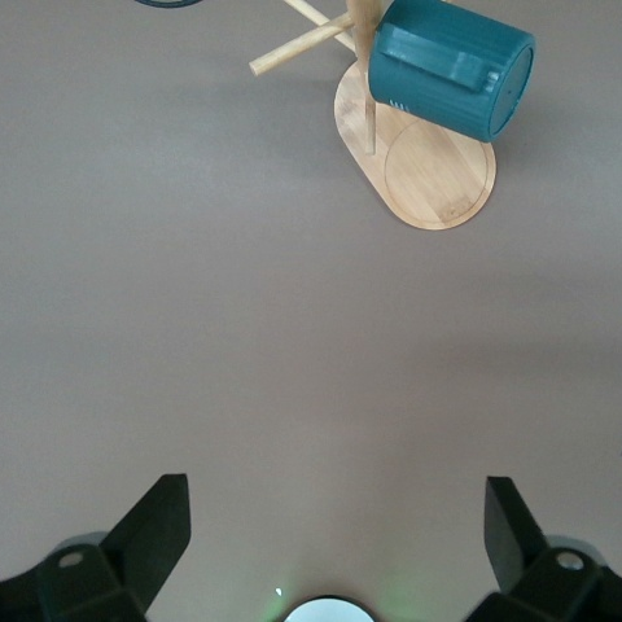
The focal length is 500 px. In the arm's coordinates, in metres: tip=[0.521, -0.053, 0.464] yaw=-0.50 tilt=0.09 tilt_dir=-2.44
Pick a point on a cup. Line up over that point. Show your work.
Cup: pixel (449, 66)
Where the gripper would land: (372, 302)
Gap right in the image ≈ 0.060 m
Gap up in the image ≈ 0.193 m
Image right, in the arm's axes = (cos(yaw), sin(yaw)) = (cos(-0.50), sin(-0.50)) = (0.878, -0.479)
Image up, in the arm's axes = (-sin(yaw), cos(yaw)) = (0.479, 0.878)
Move = gap right × image right + gap up × image up = 0.060 × (0.878, -0.479) + 0.193 × (0.479, 0.878) = (0.145, 0.141) m
Goal = tip + move = (0.521, -0.053) + (0.145, 0.141) = (0.666, 0.088) m
Distance to move = √(0.145² + 0.141²) = 0.202 m
Lined up already (within 0.02 m)? 0.202 ≥ 0.02, so no
